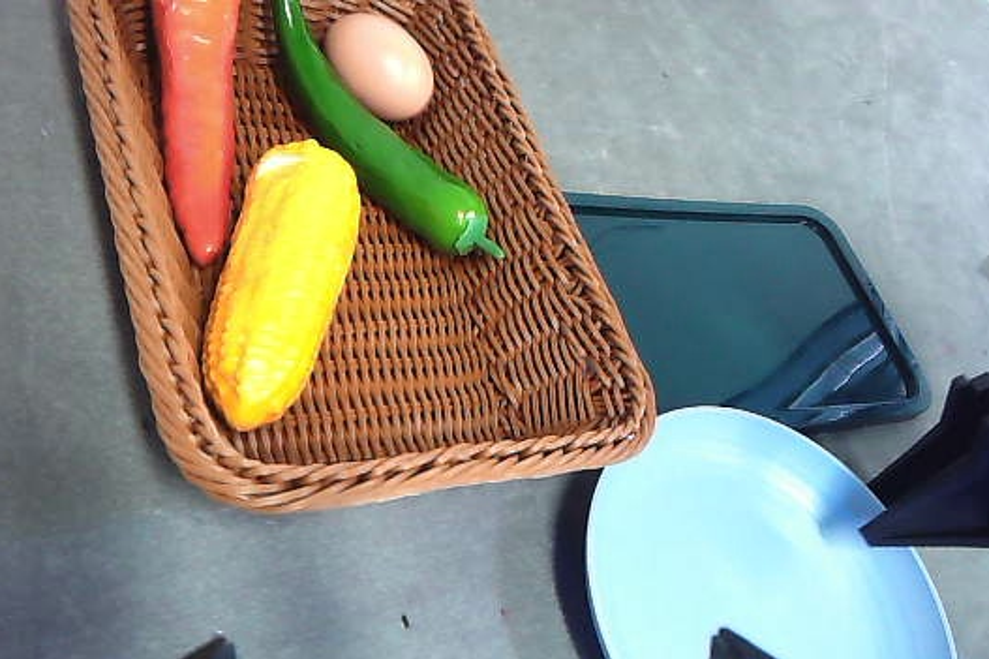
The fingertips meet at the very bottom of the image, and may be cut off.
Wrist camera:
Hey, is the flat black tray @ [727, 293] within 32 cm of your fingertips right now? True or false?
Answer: false
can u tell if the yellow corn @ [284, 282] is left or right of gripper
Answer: left
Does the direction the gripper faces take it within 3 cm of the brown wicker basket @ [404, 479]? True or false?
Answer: false
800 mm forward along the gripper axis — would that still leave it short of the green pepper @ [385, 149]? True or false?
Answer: false
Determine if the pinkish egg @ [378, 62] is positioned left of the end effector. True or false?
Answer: true
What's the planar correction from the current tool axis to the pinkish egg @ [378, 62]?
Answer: 4.9 cm to the left, then 10.3 cm up
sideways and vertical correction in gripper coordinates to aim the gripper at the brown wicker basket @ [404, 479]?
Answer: 2.5 cm to the left, then 4.0 cm down
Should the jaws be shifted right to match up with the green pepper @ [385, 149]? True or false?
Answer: false
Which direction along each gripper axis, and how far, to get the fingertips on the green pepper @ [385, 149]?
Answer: 4.3 cm to the left, then 6.4 cm up, then 32.1 cm forward
